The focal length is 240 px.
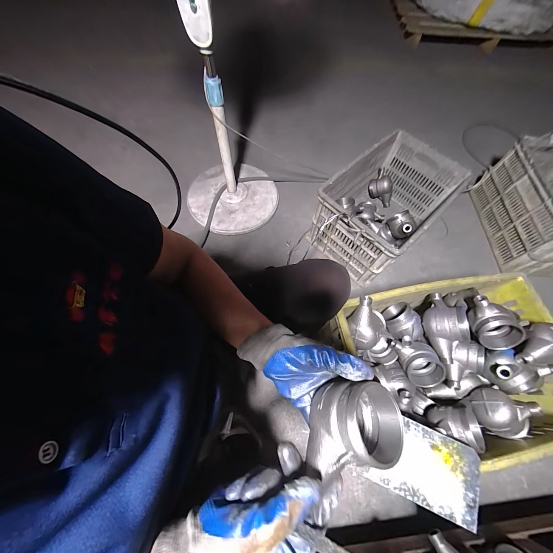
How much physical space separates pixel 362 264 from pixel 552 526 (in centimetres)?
75.0

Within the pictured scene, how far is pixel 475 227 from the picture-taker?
1048 mm

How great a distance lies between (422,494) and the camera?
16.27 inches

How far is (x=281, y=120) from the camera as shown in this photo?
139.6 centimetres

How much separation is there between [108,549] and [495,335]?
2.407ft

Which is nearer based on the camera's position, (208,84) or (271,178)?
(208,84)

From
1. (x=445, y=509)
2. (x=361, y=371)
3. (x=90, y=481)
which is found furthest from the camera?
(x=445, y=509)

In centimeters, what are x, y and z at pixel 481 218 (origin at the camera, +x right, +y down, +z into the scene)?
(90.3, -25.4, 105.9)

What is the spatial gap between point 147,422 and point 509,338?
0.697 m

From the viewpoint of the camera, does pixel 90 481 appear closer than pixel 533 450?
Yes

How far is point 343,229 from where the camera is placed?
781mm

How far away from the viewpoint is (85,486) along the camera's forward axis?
0.504ft

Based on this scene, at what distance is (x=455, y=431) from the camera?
478mm

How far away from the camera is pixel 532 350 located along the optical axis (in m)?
0.495

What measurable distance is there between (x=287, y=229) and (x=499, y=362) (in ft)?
2.472

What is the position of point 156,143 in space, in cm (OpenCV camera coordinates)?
(-59.9, -66.8, 120.3)

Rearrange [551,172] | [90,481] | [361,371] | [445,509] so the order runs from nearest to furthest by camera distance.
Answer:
[90,481] → [361,371] → [445,509] → [551,172]

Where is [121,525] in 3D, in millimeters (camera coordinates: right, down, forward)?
(-109, 175, 169)

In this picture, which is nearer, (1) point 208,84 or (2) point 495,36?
(1) point 208,84

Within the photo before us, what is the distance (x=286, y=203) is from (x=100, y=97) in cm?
102.9

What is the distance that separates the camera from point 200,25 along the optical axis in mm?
509

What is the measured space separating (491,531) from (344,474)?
32.5cm

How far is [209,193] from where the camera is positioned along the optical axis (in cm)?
100.8
